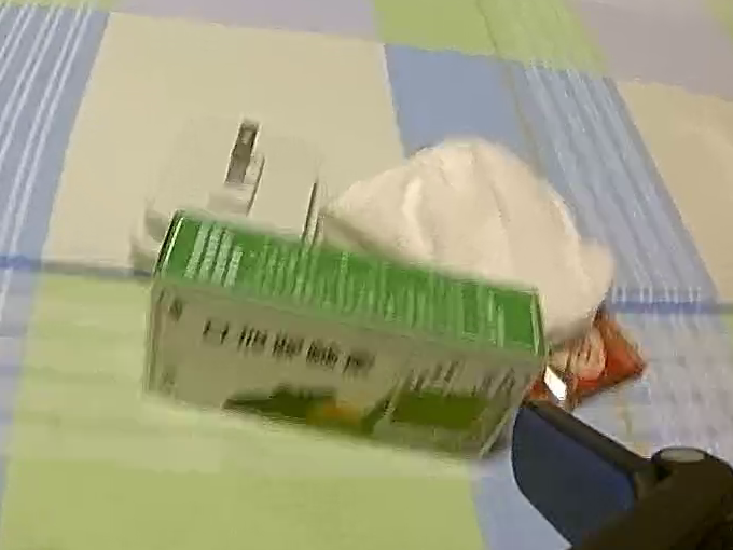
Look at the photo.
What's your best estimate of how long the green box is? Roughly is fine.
around 11 cm

